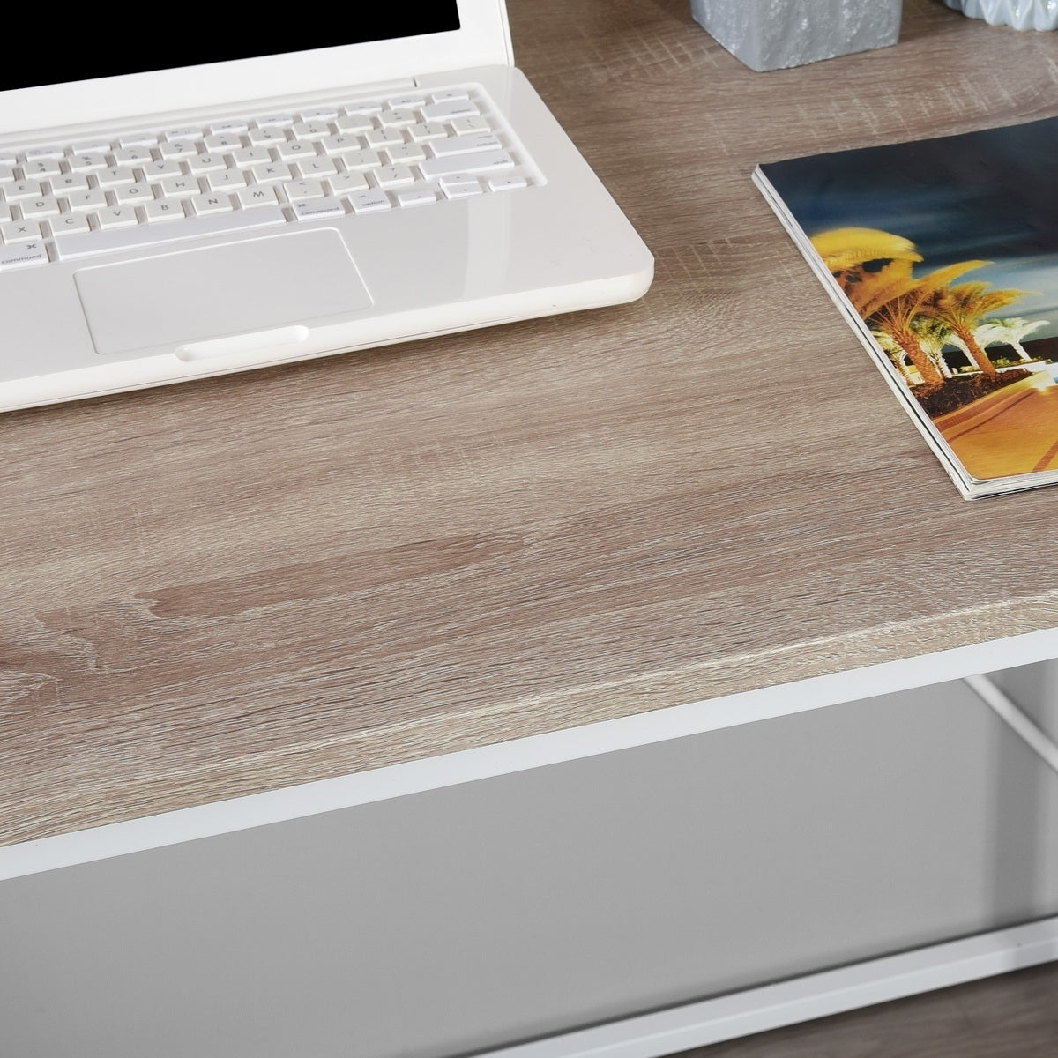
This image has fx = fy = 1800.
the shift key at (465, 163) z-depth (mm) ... 745
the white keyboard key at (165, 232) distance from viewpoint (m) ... 0.712
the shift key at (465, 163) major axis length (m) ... 0.038
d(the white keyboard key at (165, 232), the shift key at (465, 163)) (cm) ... 12.7
